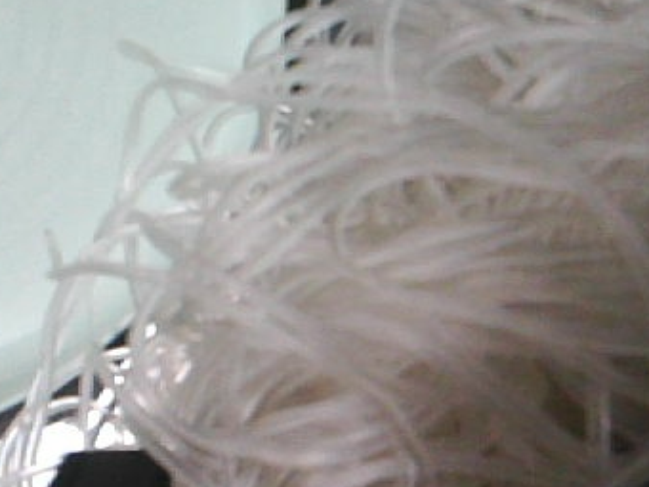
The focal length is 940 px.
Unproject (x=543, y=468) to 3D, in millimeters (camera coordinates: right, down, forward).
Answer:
(22, 23, 96)

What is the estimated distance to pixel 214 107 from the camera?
0.196m

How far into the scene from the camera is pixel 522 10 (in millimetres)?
123

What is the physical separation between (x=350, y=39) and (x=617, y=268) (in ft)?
0.258

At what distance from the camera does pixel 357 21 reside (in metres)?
0.158

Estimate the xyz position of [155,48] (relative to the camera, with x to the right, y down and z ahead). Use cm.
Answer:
(-3.6, -4.2, 20.5)

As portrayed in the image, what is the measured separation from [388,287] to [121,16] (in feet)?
0.417

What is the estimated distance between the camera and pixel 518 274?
10.4 centimetres

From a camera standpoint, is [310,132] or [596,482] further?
[310,132]

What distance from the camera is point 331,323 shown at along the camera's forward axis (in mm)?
105

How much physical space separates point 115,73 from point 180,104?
0.66 inches

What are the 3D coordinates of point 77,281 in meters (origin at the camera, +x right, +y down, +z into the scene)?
(-0.051, 0.008, 0.198)

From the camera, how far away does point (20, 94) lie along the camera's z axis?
20.8 centimetres

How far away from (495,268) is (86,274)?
0.115 m

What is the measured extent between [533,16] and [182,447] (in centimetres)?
7.0

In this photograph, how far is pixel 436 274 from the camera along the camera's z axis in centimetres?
10.6

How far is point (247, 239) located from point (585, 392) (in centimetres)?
4.3

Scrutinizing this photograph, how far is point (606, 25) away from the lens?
0.378 ft

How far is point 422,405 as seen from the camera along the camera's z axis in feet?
0.331
